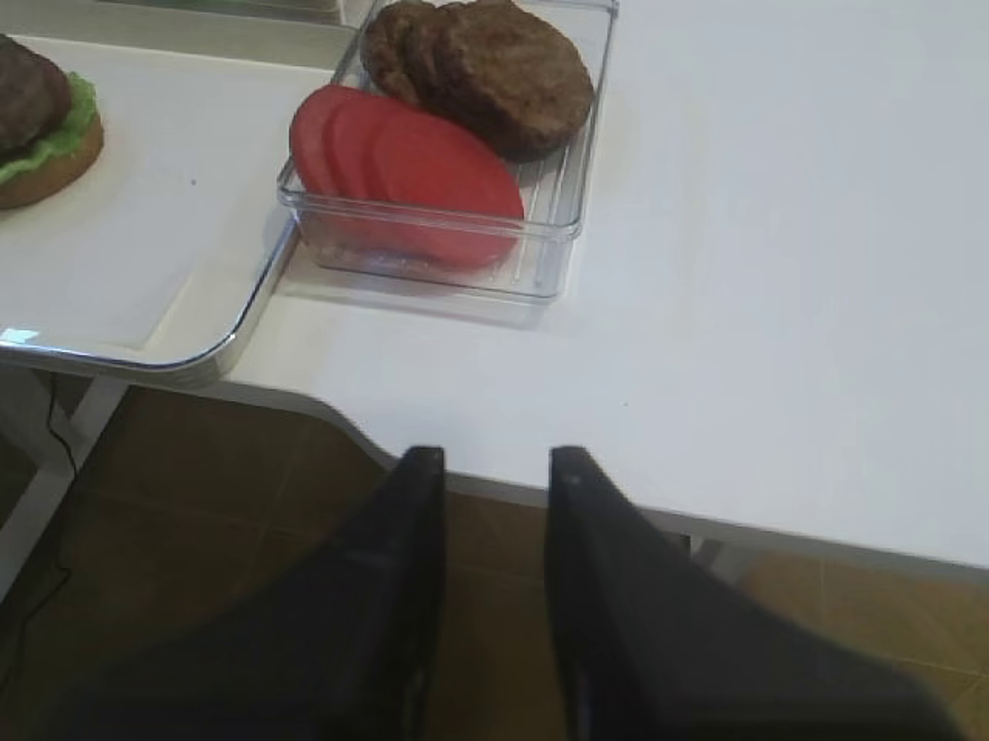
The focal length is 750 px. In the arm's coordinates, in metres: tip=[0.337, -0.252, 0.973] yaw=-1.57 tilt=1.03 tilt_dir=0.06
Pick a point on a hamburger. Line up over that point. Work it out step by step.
Hamburger: at (40, 118)
Going straight down, the gripper lands at: (533, 712)
Offset right in the image ≈ -0.235 m
Offset up in the image ≈ 0.261 m
Image right, in the arm's axes = (cos(yaw), sin(yaw)) = (cos(-1.57), sin(-1.57)) = (0.001, -1.000)
Image up, in the arm's axes = (-sin(yaw), cos(yaw)) = (1.000, 0.001)
Move = offset right · image right + offset up · image up = -0.235 · (0.001, -1.000) + 0.261 · (1.000, 0.001) = (0.261, 0.235) m
Target = tip + move = (0.337, -0.252) + (0.261, 0.235) = (0.598, -0.017) m
Length of the move = √(0.261² + 0.235²) = 0.351 m
Lined up before moving (within 0.02 m)? 0.351 ≥ 0.02, so no
